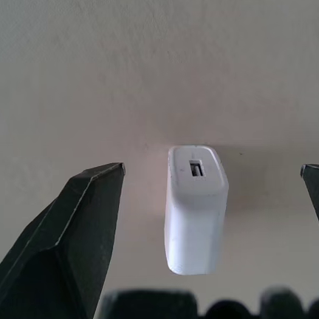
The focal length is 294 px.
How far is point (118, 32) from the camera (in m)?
0.119
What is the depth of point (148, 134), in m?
0.142
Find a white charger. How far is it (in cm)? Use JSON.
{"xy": [194, 216], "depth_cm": 10.0}
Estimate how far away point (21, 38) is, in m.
0.115
